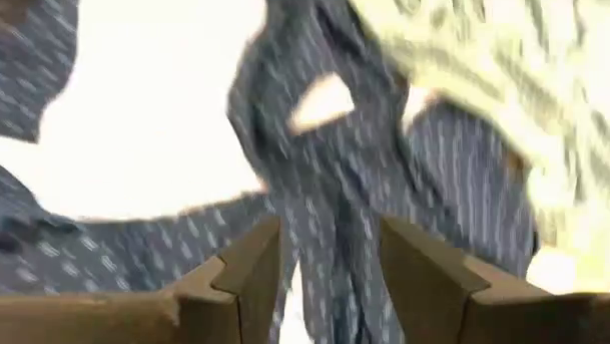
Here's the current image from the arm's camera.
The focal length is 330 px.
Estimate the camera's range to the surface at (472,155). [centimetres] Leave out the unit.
27.3

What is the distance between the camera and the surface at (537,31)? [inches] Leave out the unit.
14.5

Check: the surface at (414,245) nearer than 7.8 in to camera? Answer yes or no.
yes

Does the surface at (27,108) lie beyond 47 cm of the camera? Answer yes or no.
no

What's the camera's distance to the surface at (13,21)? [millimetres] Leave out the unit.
218

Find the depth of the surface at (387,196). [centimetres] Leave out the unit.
24.7

